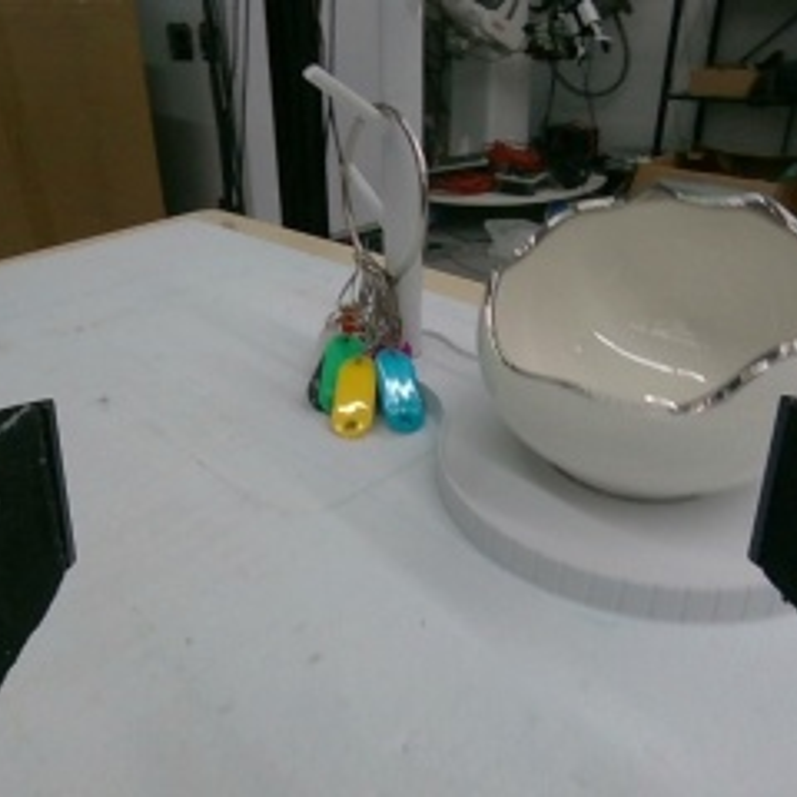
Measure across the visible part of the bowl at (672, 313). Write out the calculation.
True size: about 12.8 cm
Opposite edges: (548, 459), (781, 209)
Size in pixels = sqrt((781 - 548)^2 + (459 - 209)^2) = 342 px
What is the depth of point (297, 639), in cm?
24.7
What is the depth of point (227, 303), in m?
0.526
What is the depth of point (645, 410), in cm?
23.6
